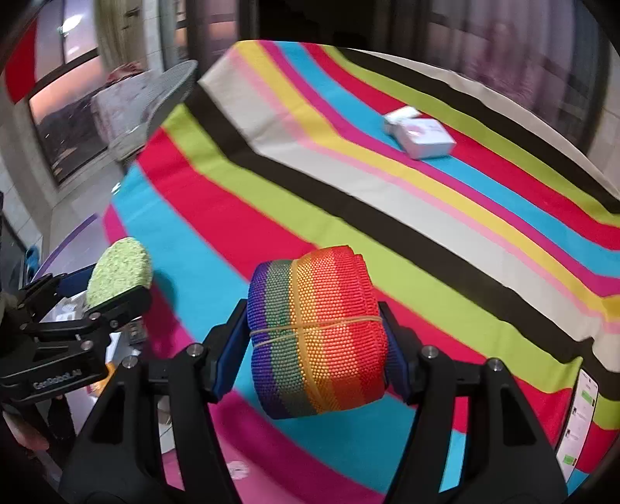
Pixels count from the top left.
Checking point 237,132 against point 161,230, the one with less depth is point 161,230.
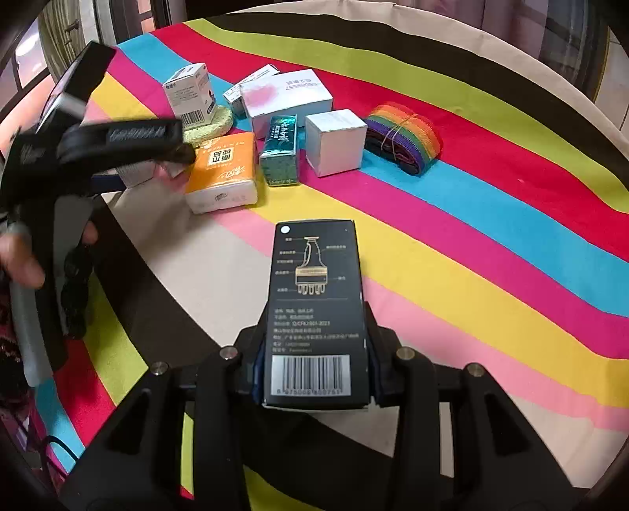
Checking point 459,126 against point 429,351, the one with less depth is point 429,351.
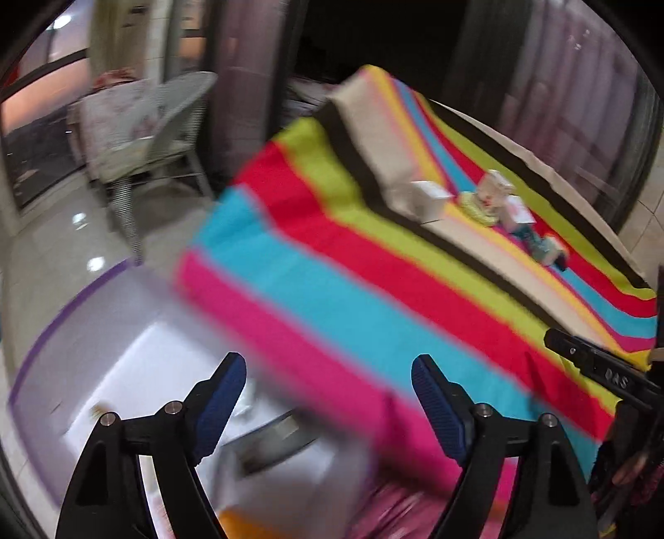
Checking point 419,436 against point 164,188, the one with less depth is point 419,436.
